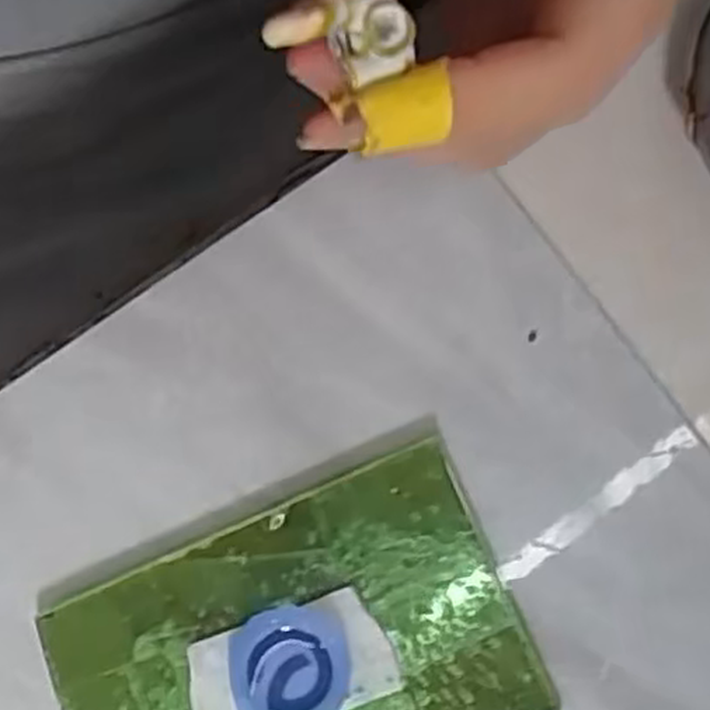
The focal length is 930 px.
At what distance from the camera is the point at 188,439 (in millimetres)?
219

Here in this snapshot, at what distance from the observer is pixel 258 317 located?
224mm

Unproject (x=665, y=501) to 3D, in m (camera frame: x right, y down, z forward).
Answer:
(0.073, 0.035, 0.224)

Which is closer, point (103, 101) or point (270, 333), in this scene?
point (270, 333)

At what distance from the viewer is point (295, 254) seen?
228 millimetres

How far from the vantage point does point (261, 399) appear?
0.22m

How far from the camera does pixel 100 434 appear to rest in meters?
0.22

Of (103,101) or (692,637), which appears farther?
(103,101)

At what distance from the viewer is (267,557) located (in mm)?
213

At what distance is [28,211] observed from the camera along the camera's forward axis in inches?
14.59

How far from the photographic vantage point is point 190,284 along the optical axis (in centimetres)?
22.6

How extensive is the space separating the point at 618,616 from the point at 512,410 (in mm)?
54

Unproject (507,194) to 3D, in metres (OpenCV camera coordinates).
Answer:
(0.038, -0.040, 0.234)

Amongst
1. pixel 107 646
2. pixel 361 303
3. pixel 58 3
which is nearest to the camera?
pixel 107 646

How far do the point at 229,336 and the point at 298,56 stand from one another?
72 mm

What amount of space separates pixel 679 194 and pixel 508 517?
0.286 feet

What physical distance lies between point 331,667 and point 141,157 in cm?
25.2

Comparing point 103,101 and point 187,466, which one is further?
point 103,101

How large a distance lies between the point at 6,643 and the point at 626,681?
0.14m

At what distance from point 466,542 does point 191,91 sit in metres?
0.25

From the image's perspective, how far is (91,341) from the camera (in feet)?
0.73

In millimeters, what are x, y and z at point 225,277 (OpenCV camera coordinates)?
(-32, -19, 226)

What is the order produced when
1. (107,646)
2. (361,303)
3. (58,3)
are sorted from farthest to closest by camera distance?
(58,3), (361,303), (107,646)
